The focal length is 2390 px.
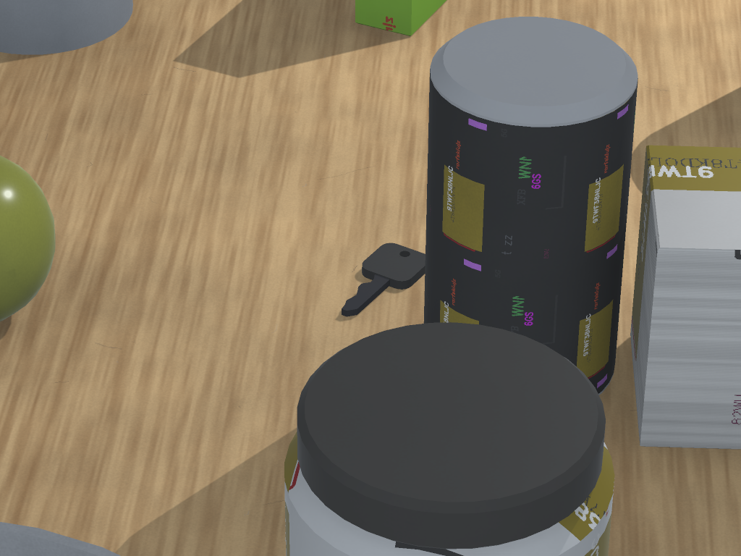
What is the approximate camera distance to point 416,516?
0.580 meters

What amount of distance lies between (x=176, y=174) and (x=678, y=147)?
222mm

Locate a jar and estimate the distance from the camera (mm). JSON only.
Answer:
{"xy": [449, 449], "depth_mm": 595}

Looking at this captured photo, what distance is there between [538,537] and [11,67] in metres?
0.474

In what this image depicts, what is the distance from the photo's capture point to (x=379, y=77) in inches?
39.11

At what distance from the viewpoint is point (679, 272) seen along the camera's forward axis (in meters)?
0.751

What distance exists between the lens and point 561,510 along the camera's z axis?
59.1cm

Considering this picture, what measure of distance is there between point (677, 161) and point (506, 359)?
185 millimetres

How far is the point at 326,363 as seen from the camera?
62.5 centimetres

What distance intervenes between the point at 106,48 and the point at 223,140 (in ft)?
0.299

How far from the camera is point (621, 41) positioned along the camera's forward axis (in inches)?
40.15

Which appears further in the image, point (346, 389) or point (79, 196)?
point (79, 196)

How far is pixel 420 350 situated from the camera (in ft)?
2.066

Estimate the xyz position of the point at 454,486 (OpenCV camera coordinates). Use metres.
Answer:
(0.020, 0.051, 0.583)

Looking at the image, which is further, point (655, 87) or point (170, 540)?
point (655, 87)

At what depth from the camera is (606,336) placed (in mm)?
796

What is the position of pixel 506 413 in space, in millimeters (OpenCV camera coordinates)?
(34, 34, 608)

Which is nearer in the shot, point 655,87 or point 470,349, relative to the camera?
point 470,349
